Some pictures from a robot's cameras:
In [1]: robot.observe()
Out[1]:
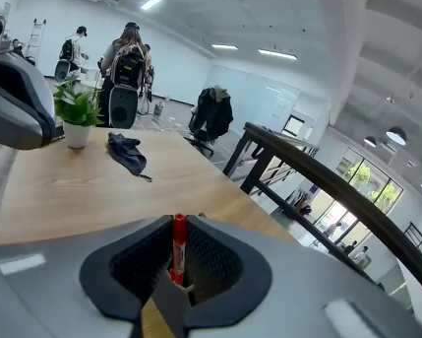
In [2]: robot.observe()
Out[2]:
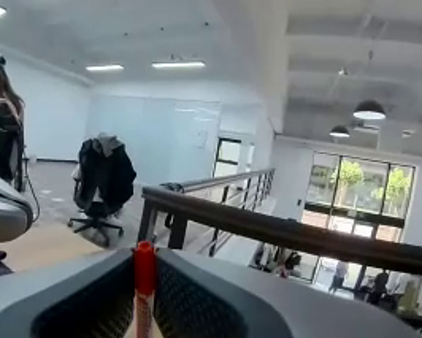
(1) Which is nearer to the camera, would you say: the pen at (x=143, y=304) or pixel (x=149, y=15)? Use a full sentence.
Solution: Comparing how far the pen at (x=143, y=304) and pixel (x=149, y=15) are from the camera, the nearer is the pen at (x=143, y=304).
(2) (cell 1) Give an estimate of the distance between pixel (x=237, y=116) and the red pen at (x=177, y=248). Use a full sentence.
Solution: The distance of pixel (x=237, y=116) from the red pen at (x=177, y=248) is about 5.20 meters.
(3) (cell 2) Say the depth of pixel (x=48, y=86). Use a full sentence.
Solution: Pixel (x=48, y=86) sits 4.43 meters from the camera.
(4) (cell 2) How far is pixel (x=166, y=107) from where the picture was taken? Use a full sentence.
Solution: The camera is separated from pixel (x=166, y=107) by 5.07 meters.
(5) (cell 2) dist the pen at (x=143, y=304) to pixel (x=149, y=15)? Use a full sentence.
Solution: A straight line from the pen at (x=143, y=304) to pixel (x=149, y=15) would be 4.67 meters long.
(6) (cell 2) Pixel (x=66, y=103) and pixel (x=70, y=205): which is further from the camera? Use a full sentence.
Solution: Between pixel (x=66, y=103) and pixel (x=70, y=205), the greater distance from the camera belongs to pixel (x=66, y=103).
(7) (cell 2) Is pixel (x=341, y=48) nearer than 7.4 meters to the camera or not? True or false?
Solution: true
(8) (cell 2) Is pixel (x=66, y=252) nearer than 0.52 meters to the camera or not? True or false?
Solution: false
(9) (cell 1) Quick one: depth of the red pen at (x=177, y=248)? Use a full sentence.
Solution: The red pen at (x=177, y=248) has a depth from the camera of 0.11 meters.
